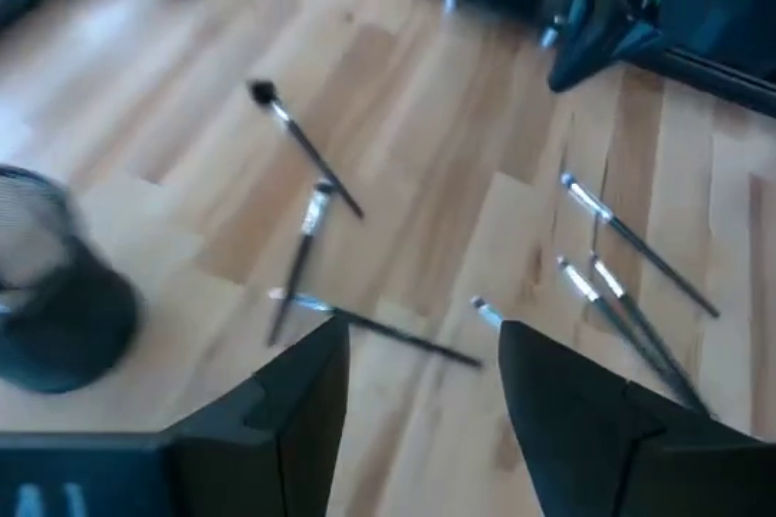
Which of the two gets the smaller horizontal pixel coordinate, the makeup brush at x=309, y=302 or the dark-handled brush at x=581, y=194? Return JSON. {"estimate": "the makeup brush"}
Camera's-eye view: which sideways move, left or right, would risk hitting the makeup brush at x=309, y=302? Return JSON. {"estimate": "left"}
